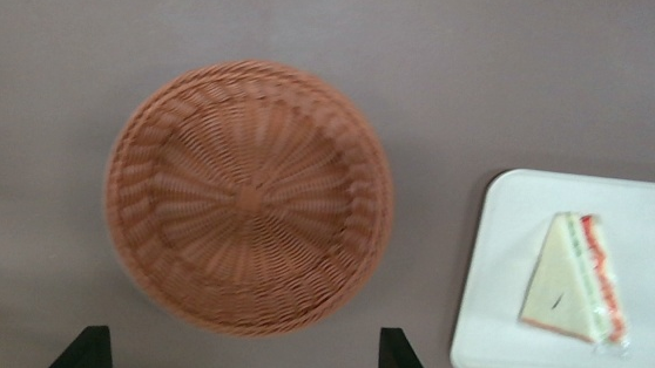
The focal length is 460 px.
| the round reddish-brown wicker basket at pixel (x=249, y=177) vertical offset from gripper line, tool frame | 9 millimetres up. |
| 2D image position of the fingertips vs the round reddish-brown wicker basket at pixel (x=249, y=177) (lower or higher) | Lower. |
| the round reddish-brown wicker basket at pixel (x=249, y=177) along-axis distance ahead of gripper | 340 millimetres. |
